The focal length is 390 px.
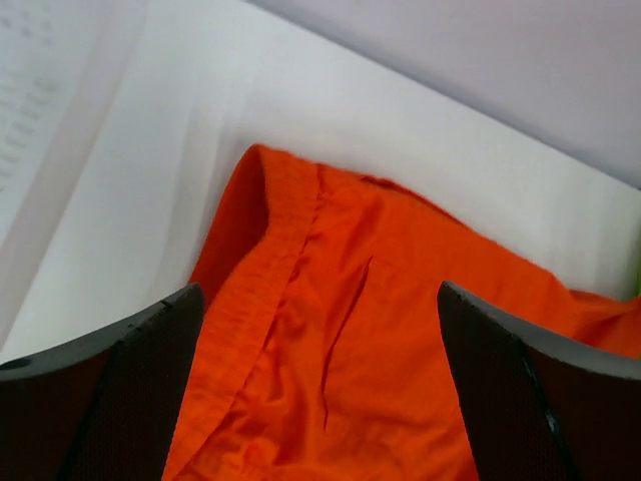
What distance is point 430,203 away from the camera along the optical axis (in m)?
0.323

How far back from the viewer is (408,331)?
32.3 centimetres

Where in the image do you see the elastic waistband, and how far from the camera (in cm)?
(255, 291), 24.7 cm

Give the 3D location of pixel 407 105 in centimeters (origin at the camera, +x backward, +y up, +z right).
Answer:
(-34.0, 12.0, 7.2)

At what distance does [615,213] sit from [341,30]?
1.330 ft

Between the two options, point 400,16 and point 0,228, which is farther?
point 400,16

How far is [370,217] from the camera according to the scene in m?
0.297

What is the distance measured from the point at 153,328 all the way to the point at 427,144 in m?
0.300

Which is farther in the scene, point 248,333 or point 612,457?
point 248,333

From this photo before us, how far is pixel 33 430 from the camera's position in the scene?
0.207ft

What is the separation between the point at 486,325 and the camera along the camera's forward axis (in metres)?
0.106

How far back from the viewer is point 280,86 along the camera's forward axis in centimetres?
28.9

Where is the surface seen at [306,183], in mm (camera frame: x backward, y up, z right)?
(-264, 40, -11)

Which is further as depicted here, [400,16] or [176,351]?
[400,16]

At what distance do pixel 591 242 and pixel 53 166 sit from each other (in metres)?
0.521

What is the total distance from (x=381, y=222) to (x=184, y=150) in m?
0.150

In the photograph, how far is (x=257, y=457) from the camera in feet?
0.834

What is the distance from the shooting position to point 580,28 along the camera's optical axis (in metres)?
0.256
